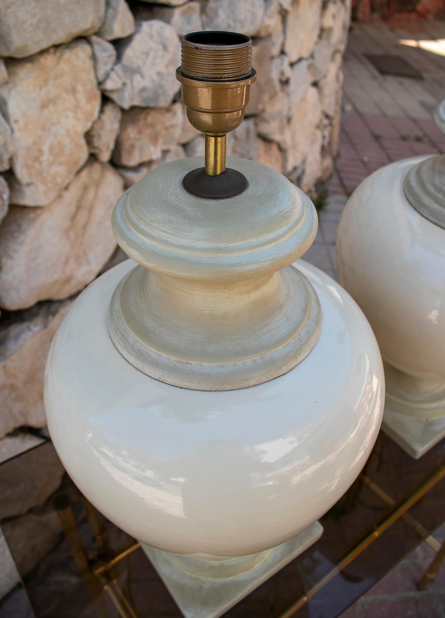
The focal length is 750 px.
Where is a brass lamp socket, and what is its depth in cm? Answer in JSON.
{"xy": [215, 102], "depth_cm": 42.3}
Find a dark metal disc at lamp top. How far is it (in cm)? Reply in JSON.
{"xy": [214, 183], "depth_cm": 45.4}
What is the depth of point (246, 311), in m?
0.47
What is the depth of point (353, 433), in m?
0.47
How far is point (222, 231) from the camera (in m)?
0.42
